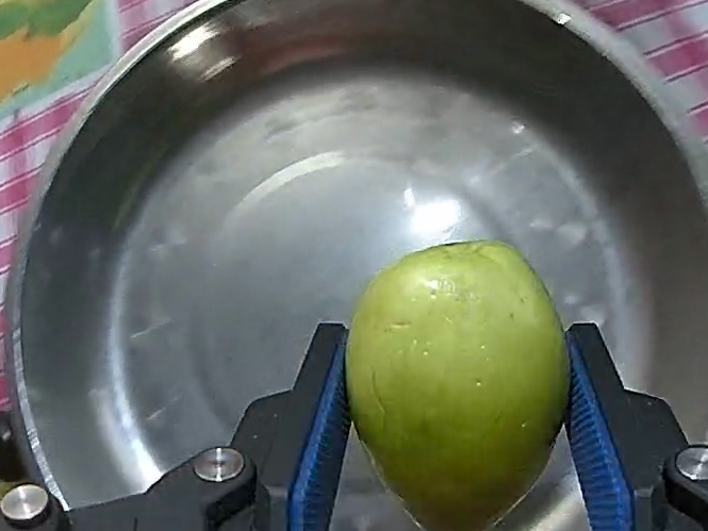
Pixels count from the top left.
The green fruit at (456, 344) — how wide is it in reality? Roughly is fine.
Something like 4 centimeters.
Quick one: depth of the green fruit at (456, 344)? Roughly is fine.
The depth is 10 centimeters.
